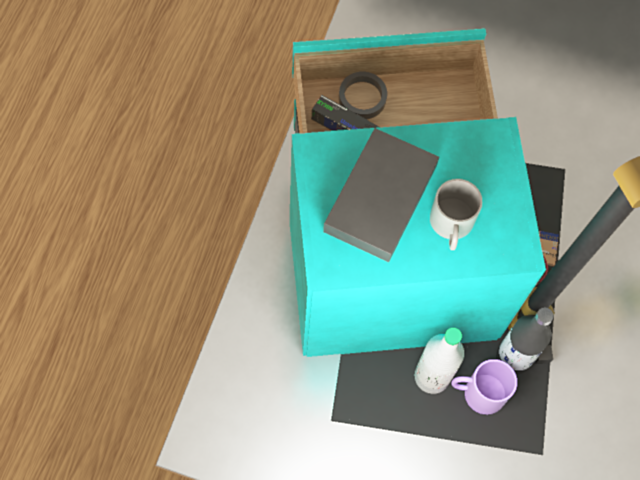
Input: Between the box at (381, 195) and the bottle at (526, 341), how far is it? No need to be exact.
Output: Around 0.4 m, point to point.
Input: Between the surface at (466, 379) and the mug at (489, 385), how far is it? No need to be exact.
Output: Around 0.1 m, point to point.
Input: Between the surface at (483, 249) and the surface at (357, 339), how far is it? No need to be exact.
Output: Around 0.4 m, point to point.
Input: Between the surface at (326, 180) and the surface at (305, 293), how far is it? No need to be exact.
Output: Around 0.2 m, point to point.
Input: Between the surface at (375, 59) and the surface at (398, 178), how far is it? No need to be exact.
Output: Around 0.3 m, point to point.
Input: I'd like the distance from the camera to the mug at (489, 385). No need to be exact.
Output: It's about 2.3 m away.
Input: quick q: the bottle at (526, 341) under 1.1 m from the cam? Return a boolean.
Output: false
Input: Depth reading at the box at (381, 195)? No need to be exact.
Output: The depth is 2.0 m.
